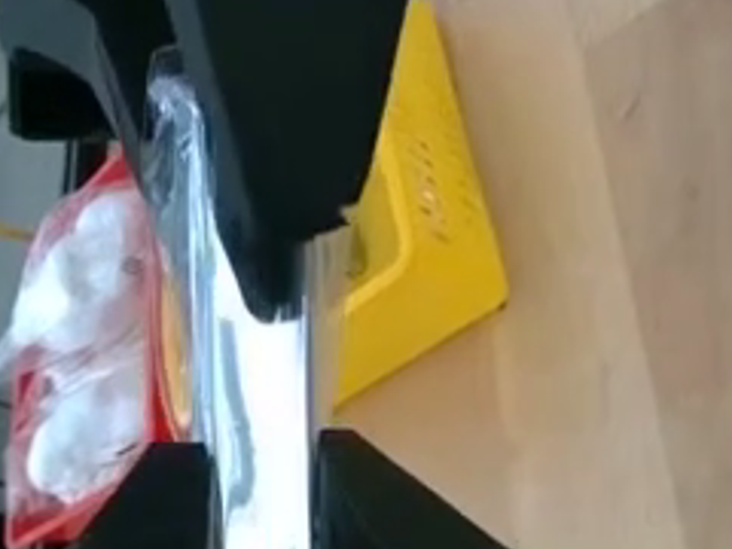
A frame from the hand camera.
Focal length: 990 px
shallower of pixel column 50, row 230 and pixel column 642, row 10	Pixel column 642, row 10
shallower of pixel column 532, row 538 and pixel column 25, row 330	Pixel column 532, row 538
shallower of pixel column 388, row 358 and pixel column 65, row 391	Pixel column 388, row 358
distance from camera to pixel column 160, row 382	35 cm
